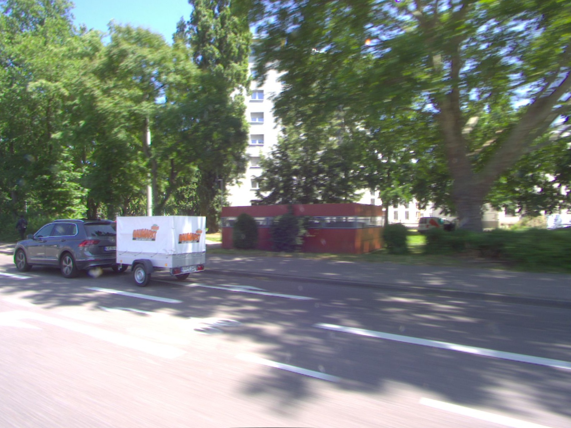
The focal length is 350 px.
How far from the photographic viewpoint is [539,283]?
26.9 ft

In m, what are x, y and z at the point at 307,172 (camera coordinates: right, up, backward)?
(1.51, 2.79, -24.35)

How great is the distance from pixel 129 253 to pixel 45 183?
62.9 feet

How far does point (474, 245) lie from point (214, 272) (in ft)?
27.3

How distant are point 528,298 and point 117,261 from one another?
9.81 metres

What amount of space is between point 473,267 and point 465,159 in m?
4.46

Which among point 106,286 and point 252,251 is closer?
point 106,286

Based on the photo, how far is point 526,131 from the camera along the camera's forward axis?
37.5 ft

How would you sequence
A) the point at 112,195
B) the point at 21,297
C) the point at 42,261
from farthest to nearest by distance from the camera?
1. the point at 112,195
2. the point at 42,261
3. the point at 21,297

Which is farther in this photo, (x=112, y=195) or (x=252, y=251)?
(x=112, y=195)

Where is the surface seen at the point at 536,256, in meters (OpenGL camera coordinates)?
(6.68, -1.09, -9.61)

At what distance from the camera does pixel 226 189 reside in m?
37.9

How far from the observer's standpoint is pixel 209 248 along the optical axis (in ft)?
28.9

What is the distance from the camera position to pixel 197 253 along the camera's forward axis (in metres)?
8.43

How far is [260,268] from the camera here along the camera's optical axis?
1073 centimetres

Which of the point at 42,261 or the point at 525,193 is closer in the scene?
the point at 42,261

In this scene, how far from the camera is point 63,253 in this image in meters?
9.81

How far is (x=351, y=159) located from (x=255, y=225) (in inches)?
320

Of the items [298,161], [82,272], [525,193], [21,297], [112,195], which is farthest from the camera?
[525,193]

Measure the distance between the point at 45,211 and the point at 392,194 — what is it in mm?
27732

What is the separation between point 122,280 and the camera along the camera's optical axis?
917 cm

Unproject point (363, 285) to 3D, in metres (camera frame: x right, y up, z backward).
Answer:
(1.83, -1.63, -8.35)

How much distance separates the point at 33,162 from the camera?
23261 mm
